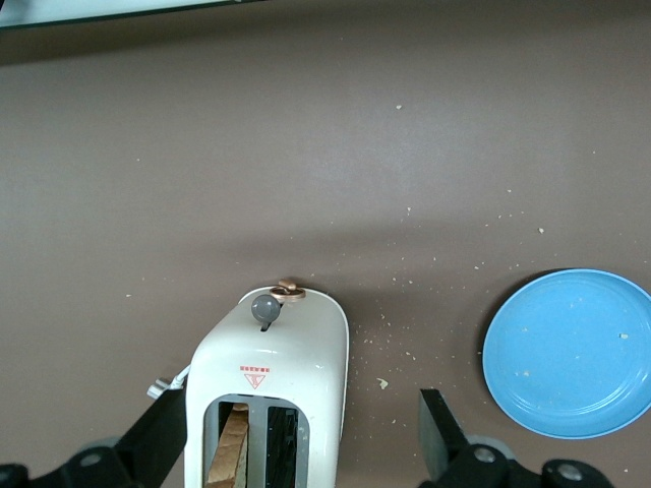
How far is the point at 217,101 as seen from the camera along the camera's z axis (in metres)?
0.444

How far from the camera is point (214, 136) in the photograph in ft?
1.477

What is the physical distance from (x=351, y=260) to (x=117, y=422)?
37.6cm

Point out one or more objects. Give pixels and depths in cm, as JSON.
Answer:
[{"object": "blue plate", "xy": [569, 351], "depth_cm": 44.9}, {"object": "white toaster", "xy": [274, 355], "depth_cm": 31.3}]

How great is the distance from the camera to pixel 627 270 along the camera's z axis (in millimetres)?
437

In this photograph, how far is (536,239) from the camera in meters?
0.440

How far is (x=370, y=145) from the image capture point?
43.9 cm

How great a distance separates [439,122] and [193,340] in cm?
38.8

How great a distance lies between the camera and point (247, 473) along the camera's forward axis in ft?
1.090

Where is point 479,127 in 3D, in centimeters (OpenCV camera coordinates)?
(16.4, -13.2, 42.7)

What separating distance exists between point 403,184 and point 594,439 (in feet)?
1.257

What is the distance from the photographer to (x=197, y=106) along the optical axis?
0.447 m

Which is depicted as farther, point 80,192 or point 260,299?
point 80,192

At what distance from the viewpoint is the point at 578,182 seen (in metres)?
0.427

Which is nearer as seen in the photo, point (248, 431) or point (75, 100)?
point (248, 431)

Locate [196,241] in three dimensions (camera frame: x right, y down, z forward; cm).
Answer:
(-15.8, -0.8, 47.0)

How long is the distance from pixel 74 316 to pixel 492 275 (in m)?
0.515

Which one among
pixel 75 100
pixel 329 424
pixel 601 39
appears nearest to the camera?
pixel 329 424
